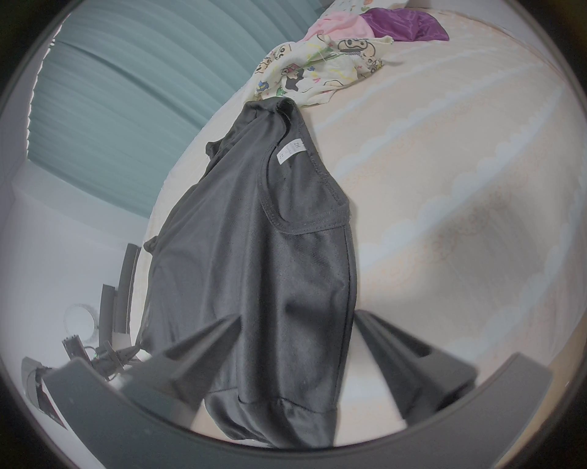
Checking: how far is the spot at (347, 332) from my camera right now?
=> Estimated at 8.3 centimeters.
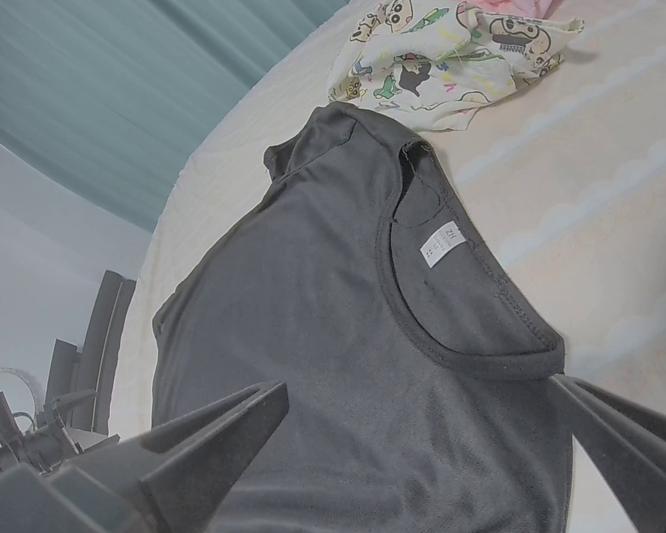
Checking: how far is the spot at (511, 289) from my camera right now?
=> Estimated at 14.1 centimeters.
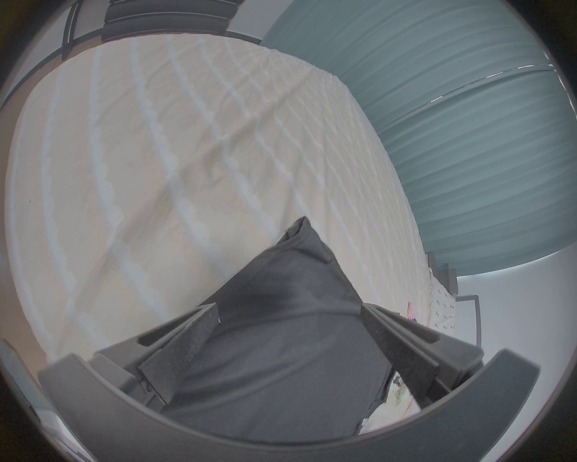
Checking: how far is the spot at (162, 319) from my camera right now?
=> Estimated at 11.2 centimeters.
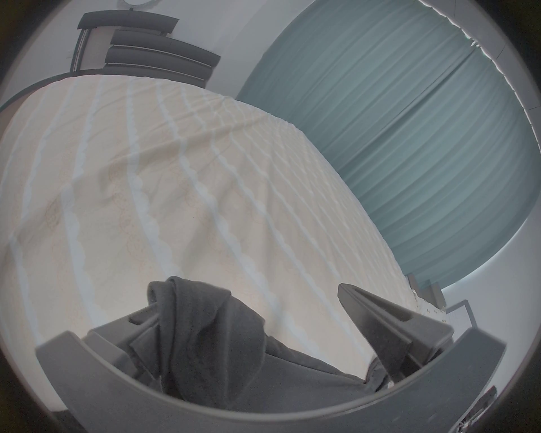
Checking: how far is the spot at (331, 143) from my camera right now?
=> Estimated at 123.1 centimeters.
